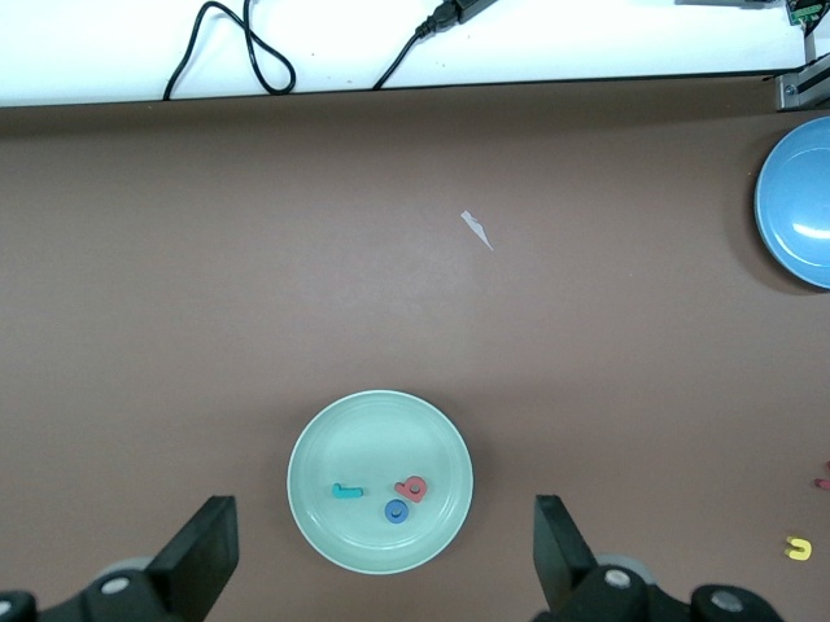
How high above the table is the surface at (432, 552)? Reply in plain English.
Its height is 2.5 centimetres.
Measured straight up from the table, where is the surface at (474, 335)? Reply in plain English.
It's 0.0 centimetres up.
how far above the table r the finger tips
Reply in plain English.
I'd estimate 39.6 centimetres.
